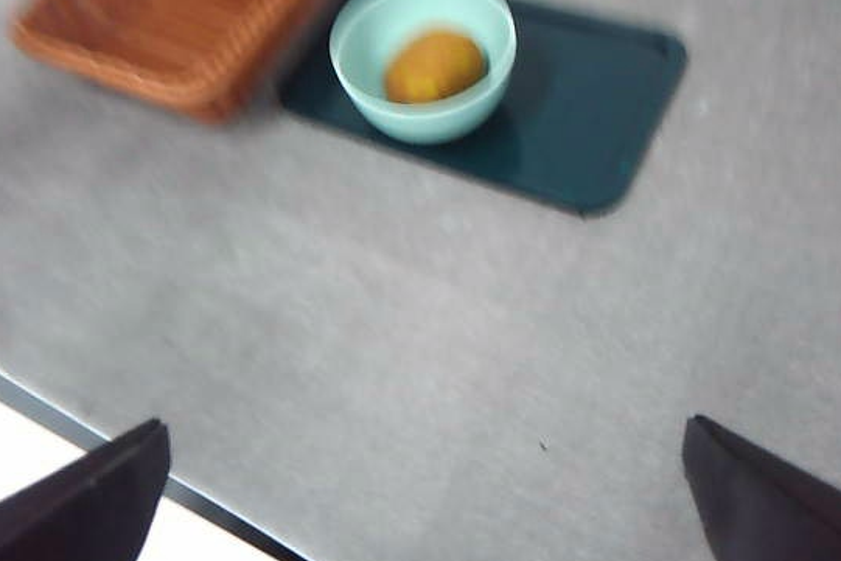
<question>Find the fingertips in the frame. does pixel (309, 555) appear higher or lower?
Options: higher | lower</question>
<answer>lower</answer>
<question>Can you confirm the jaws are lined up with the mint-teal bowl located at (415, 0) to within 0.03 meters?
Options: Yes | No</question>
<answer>No</answer>
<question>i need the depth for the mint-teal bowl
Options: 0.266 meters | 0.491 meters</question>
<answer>0.491 meters</answer>
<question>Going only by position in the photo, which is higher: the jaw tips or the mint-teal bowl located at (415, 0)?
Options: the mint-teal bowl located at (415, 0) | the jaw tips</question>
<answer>the mint-teal bowl located at (415, 0)</answer>
